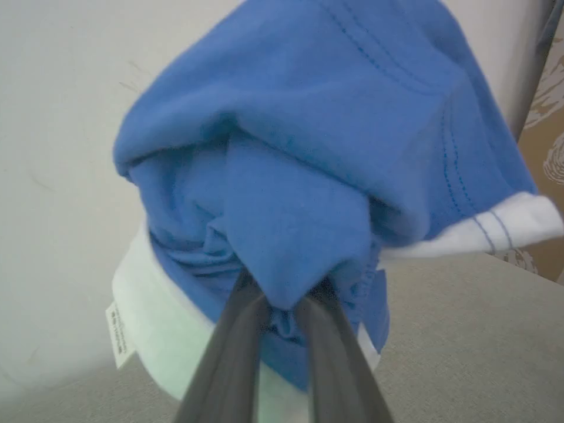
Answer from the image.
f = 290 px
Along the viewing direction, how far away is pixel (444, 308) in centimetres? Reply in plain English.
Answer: 44.4 centimetres.
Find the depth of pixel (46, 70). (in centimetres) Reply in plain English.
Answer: It's 29.3 centimetres away.
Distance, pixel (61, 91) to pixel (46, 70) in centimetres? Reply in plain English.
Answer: roughly 2.4 centimetres
